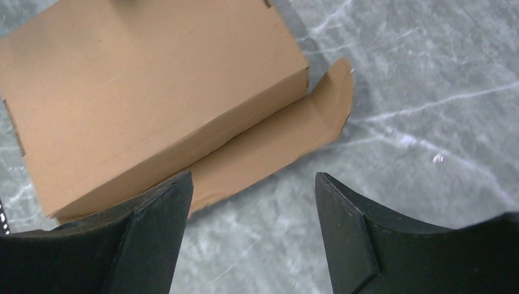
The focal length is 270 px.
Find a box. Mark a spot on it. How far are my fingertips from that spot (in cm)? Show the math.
Where the fingertips would meet: at (254, 179), depth ≈ 14.9 cm
Box: at (139, 79), depth ≈ 22.7 cm
Forward = object depth - fingertip depth = 22.7 - 14.9 = 7.8 cm
Right of the fingertips ≈ -10.1 cm
Down from the fingertips ≈ -7.5 cm
Distance = sqrt(forward^2 + right^2 + down^2) = sqrt(7.8^2 + (-10.1)^2 + (-7.5)^2) = 14.8 cm
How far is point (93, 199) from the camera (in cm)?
23.8
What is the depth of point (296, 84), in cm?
22.3
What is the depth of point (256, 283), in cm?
25.9
